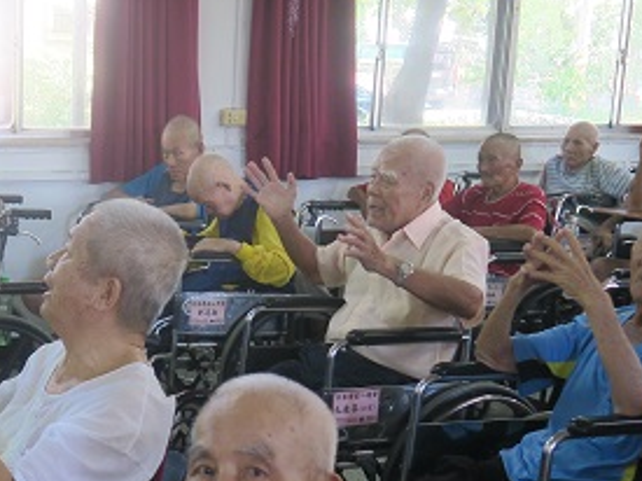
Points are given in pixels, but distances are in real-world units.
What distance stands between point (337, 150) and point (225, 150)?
0.65 metres

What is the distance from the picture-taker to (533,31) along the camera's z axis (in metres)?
7.25

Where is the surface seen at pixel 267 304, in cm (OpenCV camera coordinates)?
(-15, 18, 320)

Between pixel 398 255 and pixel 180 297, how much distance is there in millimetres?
754

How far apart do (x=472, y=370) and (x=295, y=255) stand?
0.82m

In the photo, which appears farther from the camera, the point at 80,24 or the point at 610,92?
the point at 610,92

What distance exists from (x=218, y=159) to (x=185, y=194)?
31.8 inches

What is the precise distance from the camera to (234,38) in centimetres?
581

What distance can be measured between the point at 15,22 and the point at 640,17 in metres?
4.14

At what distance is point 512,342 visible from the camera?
2.84 meters

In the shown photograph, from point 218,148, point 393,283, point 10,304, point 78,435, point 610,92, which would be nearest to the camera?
point 78,435

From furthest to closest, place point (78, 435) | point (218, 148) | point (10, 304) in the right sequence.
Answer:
1. point (218, 148)
2. point (10, 304)
3. point (78, 435)

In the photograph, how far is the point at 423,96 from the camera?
22.6 feet

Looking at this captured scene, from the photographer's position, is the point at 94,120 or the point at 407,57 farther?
the point at 407,57

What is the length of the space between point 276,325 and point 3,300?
0.95 metres

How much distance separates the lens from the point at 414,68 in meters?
6.84

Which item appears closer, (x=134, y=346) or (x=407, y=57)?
(x=134, y=346)

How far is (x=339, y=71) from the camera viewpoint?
613 cm

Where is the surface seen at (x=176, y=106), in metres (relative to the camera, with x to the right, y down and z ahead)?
(-0.71, -0.66, 5.56)

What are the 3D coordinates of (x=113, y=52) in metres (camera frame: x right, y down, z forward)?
(-0.98, -0.89, 5.34)

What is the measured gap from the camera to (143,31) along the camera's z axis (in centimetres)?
539

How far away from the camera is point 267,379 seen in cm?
140

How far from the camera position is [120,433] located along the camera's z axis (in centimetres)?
166
